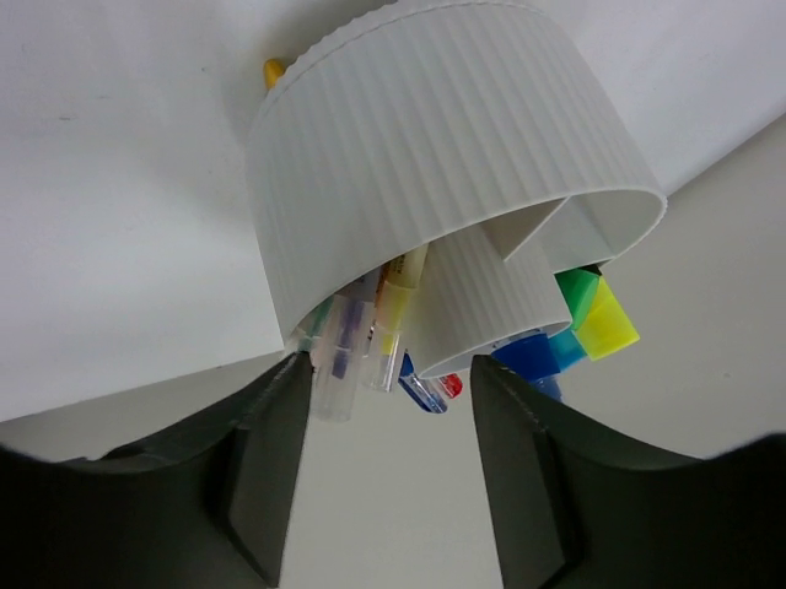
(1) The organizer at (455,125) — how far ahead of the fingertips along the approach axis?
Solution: 0.04 m
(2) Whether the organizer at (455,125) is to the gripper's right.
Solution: yes
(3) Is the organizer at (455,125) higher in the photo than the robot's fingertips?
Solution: yes
